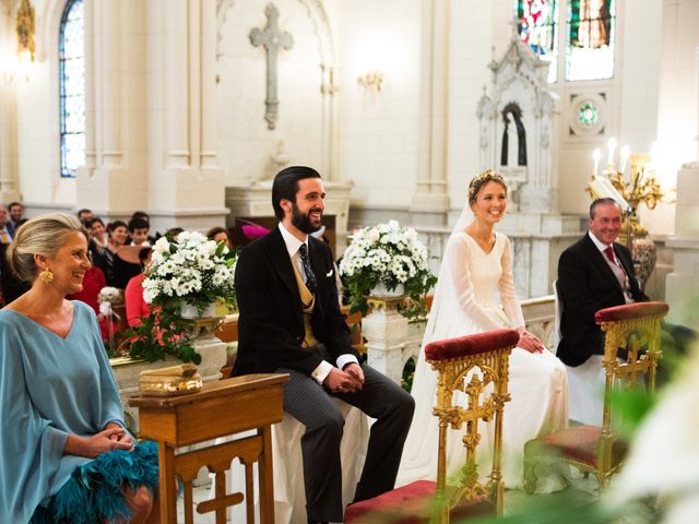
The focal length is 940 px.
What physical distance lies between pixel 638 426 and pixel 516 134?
11.9 metres

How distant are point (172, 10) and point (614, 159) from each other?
5.82 metres

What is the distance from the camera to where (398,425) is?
3.92 meters

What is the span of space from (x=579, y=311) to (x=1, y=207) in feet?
26.3

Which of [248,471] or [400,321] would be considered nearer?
[248,471]

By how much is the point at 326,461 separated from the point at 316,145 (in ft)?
37.7

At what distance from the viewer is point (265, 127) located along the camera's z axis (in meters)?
14.1

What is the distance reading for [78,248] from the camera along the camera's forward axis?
3.33 m

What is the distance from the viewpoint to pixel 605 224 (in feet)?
17.9

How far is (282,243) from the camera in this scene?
4.02 m

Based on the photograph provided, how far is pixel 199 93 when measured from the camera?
1205 centimetres

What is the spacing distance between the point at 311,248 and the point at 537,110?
8.22 metres

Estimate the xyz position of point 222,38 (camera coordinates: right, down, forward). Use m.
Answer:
(-1.82, -3.20, 13.46)

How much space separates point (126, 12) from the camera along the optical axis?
1184 centimetres

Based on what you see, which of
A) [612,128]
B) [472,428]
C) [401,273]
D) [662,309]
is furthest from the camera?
[612,128]

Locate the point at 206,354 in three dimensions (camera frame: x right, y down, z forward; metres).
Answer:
(-0.74, 0.48, 4.91)

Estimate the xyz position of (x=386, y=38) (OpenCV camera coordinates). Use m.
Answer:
(0.56, -3.40, 14.32)

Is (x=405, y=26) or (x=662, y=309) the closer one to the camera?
(x=662, y=309)

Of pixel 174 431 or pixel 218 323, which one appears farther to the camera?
pixel 218 323

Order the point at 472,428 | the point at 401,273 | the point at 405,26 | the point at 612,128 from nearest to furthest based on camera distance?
the point at 472,428 < the point at 401,273 < the point at 612,128 < the point at 405,26

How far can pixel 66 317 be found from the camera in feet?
11.0

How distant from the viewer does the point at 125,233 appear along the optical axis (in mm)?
8555

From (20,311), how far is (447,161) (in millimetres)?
10934
